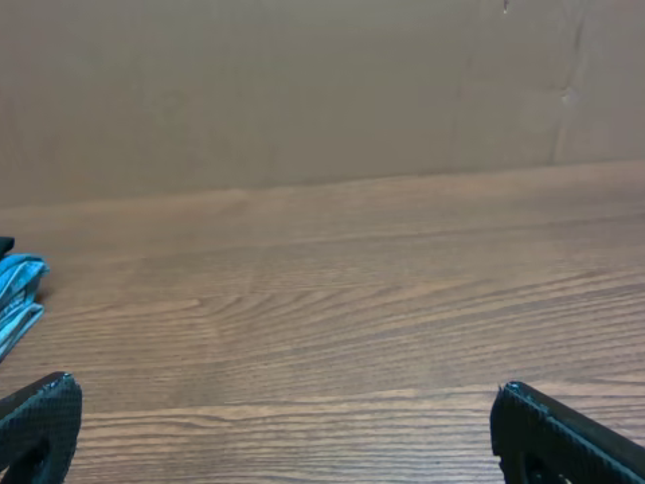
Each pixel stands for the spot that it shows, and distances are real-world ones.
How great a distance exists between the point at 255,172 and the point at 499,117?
33.8 cm

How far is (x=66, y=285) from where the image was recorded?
1.385 feet

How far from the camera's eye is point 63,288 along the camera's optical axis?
0.418 metres

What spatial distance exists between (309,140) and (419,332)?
33.3 cm

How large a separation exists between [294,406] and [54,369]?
0.194m

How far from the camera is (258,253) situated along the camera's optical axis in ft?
1.520

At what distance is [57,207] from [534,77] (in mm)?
667

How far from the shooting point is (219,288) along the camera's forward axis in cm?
41.2

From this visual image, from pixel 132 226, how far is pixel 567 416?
53.1 cm

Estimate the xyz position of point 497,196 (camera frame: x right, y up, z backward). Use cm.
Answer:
(21.6, 5.6, -55.7)

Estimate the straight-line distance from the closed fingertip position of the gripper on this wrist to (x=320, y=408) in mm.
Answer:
212

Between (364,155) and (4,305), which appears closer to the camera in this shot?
(4,305)

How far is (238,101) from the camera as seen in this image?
558 mm

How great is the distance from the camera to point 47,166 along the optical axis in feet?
1.880

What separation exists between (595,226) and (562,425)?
48.3 cm

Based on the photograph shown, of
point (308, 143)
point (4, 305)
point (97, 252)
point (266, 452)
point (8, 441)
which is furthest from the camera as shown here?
point (308, 143)

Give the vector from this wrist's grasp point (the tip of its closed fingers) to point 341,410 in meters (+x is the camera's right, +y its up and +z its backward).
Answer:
(0.021, -0.078, -0.195)

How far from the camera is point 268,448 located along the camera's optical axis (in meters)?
0.266

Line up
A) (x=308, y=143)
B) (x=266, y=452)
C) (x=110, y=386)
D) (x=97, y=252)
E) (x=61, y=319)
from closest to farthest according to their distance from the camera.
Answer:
(x=266, y=452) < (x=110, y=386) < (x=61, y=319) < (x=97, y=252) < (x=308, y=143)

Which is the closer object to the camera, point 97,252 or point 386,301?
point 386,301

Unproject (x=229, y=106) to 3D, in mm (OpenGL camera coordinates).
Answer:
(-122, 176, -561)

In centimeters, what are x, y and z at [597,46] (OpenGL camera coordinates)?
(34.6, 24.7, -57.4)

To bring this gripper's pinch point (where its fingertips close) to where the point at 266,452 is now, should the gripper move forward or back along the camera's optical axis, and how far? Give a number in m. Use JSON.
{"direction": "forward", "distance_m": 0.170}

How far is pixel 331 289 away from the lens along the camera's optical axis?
0.405 m

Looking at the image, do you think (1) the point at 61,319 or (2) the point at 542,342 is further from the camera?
(1) the point at 61,319

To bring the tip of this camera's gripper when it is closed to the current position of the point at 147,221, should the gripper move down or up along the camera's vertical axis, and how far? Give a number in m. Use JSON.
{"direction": "up", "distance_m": 0.061}

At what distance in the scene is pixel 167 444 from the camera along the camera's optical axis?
269 millimetres
